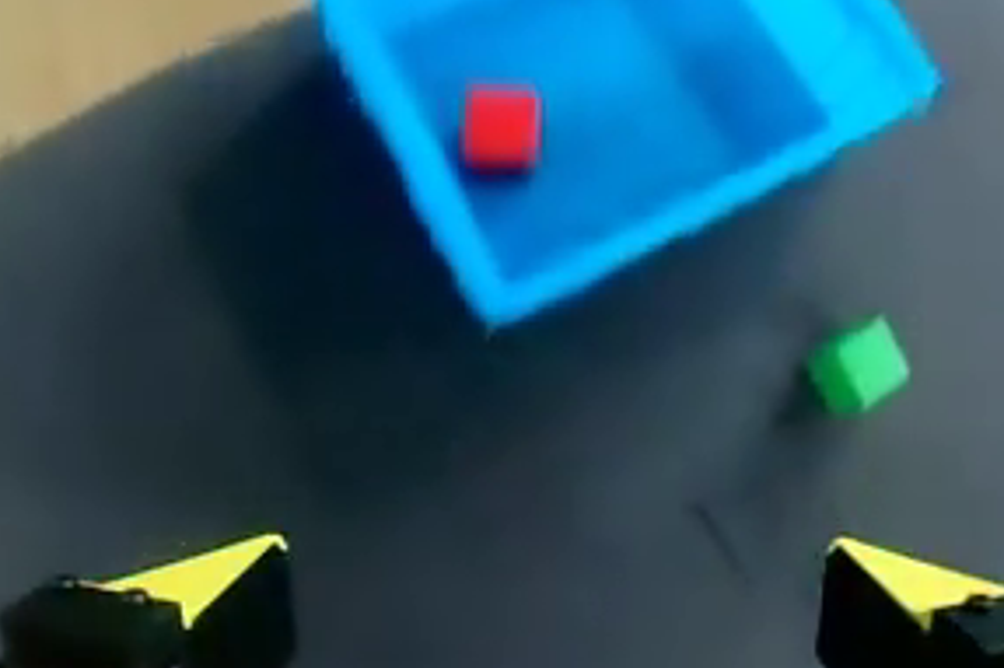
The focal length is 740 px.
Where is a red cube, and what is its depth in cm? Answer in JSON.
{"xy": [502, 131], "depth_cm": 28.8}
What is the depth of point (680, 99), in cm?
34.3
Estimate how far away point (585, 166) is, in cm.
32.6
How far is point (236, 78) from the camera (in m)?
0.319
